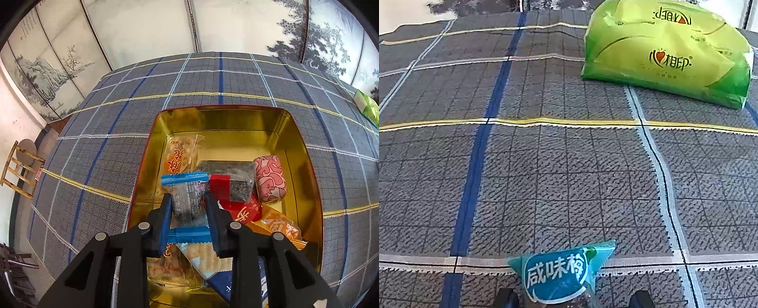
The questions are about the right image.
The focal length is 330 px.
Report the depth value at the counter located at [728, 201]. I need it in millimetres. That's 164 millimetres.
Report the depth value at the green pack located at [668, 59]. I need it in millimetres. That's 229 millimetres.
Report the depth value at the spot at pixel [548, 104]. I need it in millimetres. That's 235 millimetres.
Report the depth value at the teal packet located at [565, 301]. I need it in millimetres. That's 93 millimetres.
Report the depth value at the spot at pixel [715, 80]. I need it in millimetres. That's 228 millimetres.
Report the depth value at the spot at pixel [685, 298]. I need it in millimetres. That's 121 millimetres.
